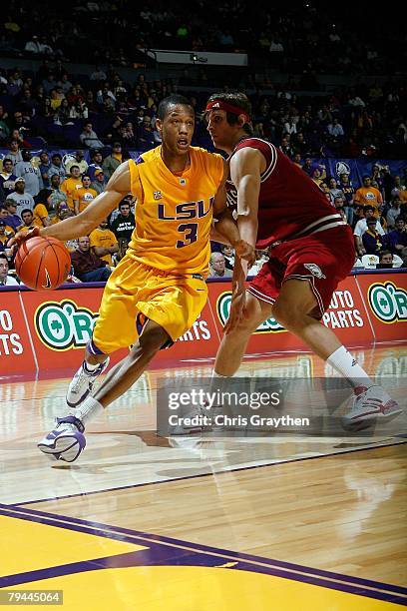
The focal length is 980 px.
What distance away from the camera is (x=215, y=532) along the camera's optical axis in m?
3.89

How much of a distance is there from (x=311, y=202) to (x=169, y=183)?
3.56ft

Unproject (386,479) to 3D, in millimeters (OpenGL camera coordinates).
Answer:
(910, -866, -4867)

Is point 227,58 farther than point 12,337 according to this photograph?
Yes

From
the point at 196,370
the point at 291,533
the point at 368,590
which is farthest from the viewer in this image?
the point at 196,370

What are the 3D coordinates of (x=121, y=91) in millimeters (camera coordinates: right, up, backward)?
(-1793, 4663, -21328)

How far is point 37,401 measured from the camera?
8.00 meters

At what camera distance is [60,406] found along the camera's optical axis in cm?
767

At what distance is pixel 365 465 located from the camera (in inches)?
205

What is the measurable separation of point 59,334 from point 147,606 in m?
7.62

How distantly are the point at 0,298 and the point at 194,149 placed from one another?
4.77m

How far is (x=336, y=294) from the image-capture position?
12820mm

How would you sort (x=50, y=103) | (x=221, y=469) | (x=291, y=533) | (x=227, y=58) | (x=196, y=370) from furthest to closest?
(x=227, y=58) > (x=50, y=103) > (x=196, y=370) > (x=221, y=469) > (x=291, y=533)

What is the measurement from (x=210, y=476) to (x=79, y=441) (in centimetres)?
78

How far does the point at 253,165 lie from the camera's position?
599 cm

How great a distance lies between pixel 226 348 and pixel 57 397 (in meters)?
2.34

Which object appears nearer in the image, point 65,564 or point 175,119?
point 65,564

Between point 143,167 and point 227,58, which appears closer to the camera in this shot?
point 143,167

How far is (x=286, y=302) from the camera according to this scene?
6.10 metres

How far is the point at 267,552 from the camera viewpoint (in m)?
3.60

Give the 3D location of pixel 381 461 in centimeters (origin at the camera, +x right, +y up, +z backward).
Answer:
(97, -85, -531)

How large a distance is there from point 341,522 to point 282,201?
2.83m

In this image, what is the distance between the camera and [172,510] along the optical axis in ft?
14.0
